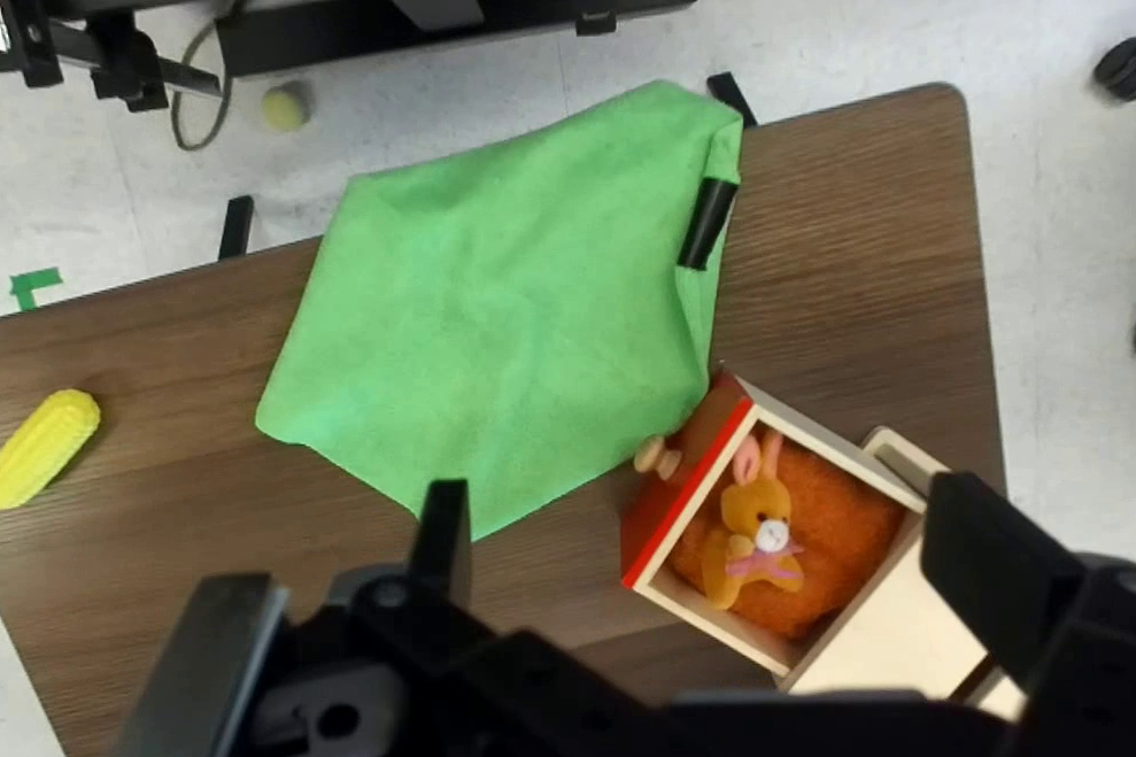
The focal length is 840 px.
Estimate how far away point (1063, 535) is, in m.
1.173
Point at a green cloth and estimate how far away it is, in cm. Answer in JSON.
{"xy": [503, 309], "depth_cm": 47.4}
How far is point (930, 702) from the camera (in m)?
0.096
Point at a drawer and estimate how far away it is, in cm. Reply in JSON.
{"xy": [656, 517], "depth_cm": 45.1}
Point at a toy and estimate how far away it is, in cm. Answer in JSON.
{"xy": [757, 508], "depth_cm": 43.8}
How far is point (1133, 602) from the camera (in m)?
0.112
